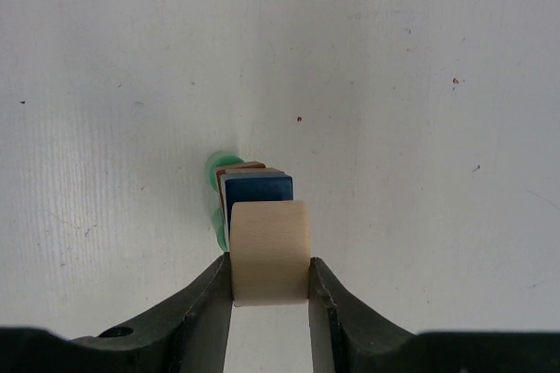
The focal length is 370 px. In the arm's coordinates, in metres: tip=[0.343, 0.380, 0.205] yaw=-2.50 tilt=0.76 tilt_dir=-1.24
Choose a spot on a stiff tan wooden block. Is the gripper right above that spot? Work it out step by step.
Stiff tan wooden block: at (270, 254)
Where the gripper would land: (272, 263)
Offset right in the picture ≈ -0.004 m
Offset up in the picture ≈ 0.008 m
Picture right, in the arm's axes = (cos(yaw), sin(yaw)) = (cos(-2.50), sin(-2.50)) = (-0.801, -0.598)
Picture up, in the arm's axes = (-sin(yaw), cos(yaw)) = (0.598, -0.801)
Move = offset right · picture right + offset up · picture up = -0.004 · (-0.801, -0.598) + 0.008 · (0.598, -0.801) = (0.008, -0.004) m
New position = tip + move = (0.343, 0.380) + (0.008, -0.004) = (0.351, 0.376) m
Length of the move = √(0.008² + (-0.004)²) = 0.009 m
Lined up (within 0.02 m)? 0.009 < 0.02, so yes
